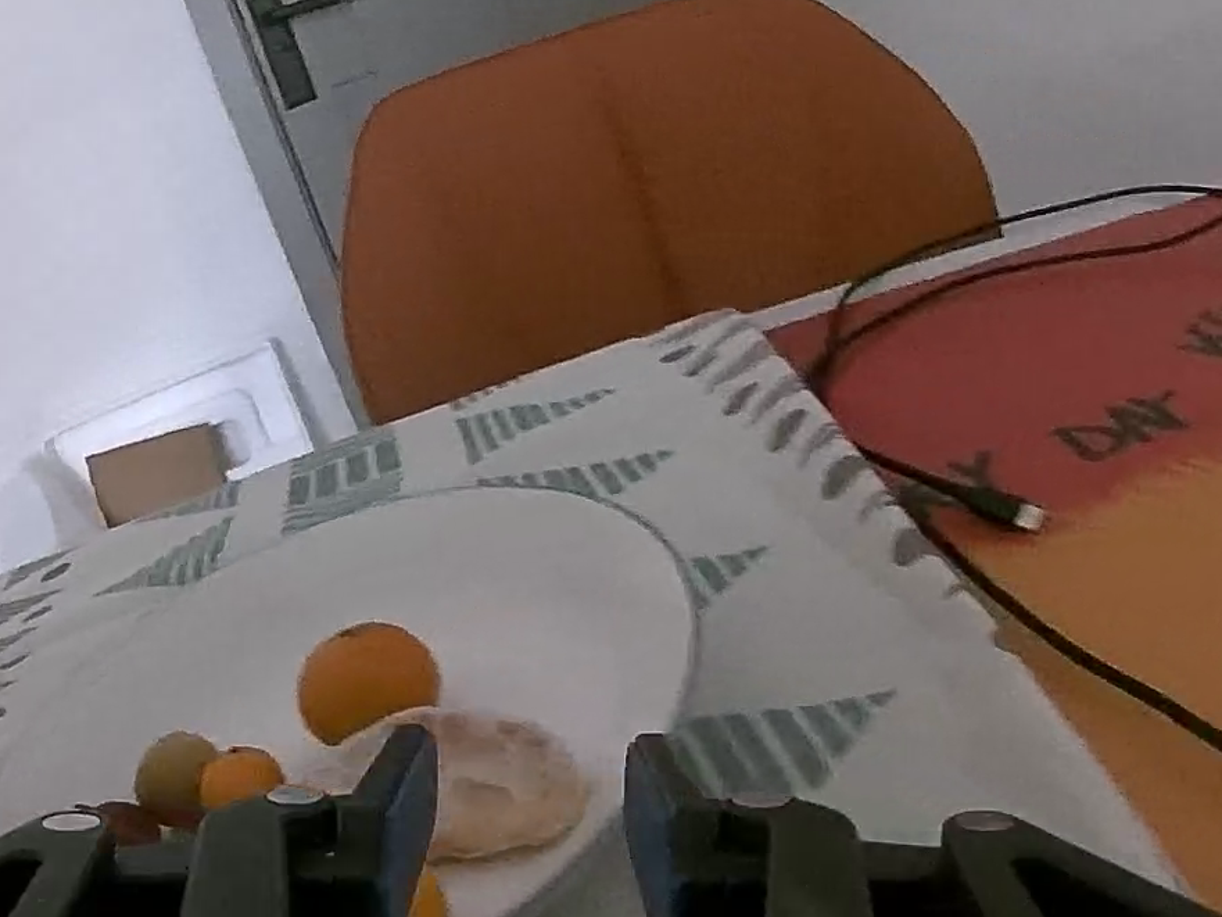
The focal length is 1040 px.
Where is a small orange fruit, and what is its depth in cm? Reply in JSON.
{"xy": [361, 674], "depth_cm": 25.5}
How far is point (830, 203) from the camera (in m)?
0.57
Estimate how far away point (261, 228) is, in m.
1.52
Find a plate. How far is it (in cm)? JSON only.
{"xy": [554, 612], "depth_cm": 26.8}
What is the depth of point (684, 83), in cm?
58.6
